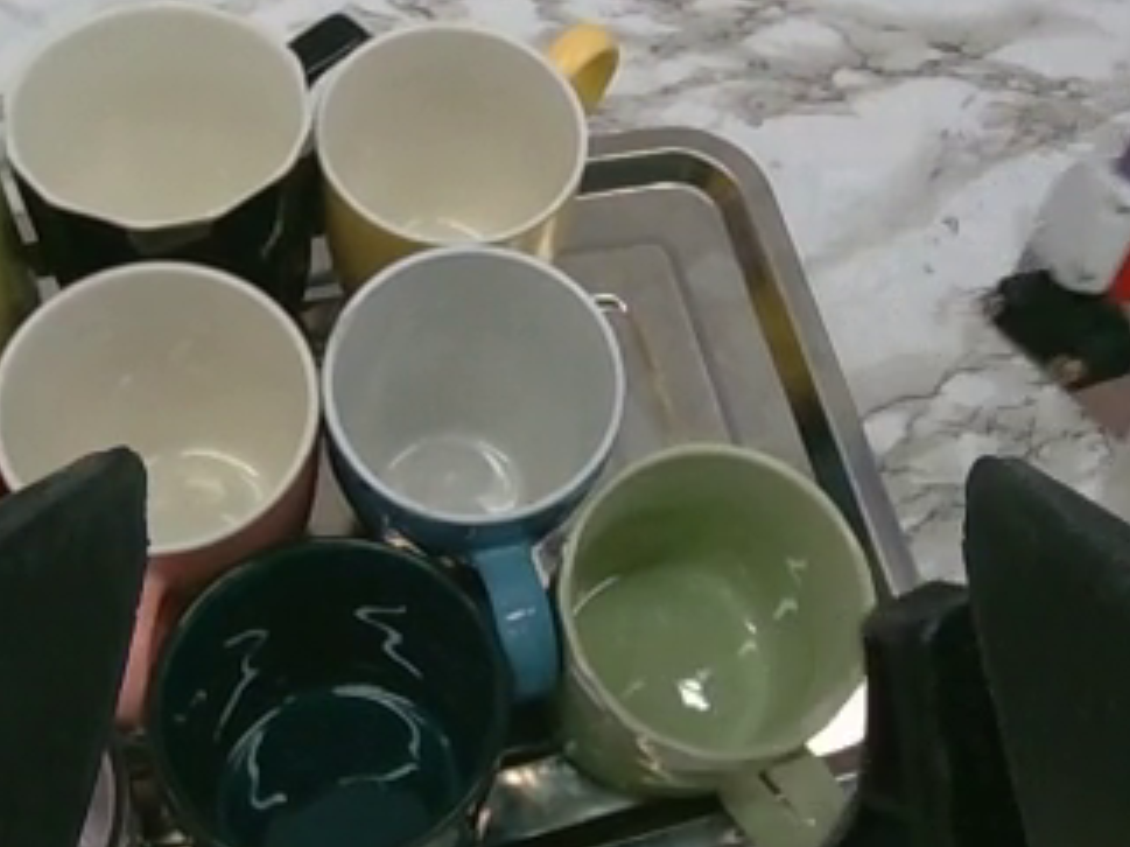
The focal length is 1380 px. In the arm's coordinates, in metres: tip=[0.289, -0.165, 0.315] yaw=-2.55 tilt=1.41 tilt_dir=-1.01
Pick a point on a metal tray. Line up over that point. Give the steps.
Metal tray: at (680, 243)
Spot straight below the gripper: (438, 828)
Offset right in the picture ≈ 0.083 m
Offset up in the picture ≈ 0.232 m
Picture right, in the arm's axes = (cos(yaw), sin(yaw)) = (cos(-2.55), sin(-2.55)) = (-0.830, -0.558)
Picture up, in the arm's axes = (-sin(yaw), cos(yaw)) = (0.558, -0.830)
Move = offset right × picture right + offset up × picture up = 0.083 × (-0.830, -0.558) + 0.232 × (0.558, -0.830) = (0.061, -0.239) m
Goal = tip + move = (0.289, -0.165) + (0.061, -0.239) = (0.350, -0.404) m
Length of the move = √(0.061² + (-0.239)²) = 0.247 m
Lined up to begin with (within 0.02 m)? 0.247 ≥ 0.02, so no
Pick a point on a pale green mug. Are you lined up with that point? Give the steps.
Pale green mug: at (718, 593)
Spot straight below the gripper: (438, 828)
Offset right in the picture ≈ 0.094 m
Offset up in the picture ≈ 0.095 m
Picture right, in the arm's axes = (cos(yaw), sin(yaw)) = (cos(-2.55), sin(-2.55)) = (-0.830, -0.558)
Picture up, in the arm's axes = (-sin(yaw), cos(yaw)) = (0.558, -0.830)
Move = offset right × picture right + offset up × picture up = 0.094 × (-0.830, -0.558) + 0.095 × (0.558, -0.830) = (-0.025, -0.131) m
Goal = tip + move = (0.289, -0.165) + (-0.025, -0.131) = (0.264, -0.296) m
Length of the move = √((-0.025)² + (-0.131)²) = 0.133 m
Lined up (within 0.02 m)? 0.133 ≥ 0.02, so no
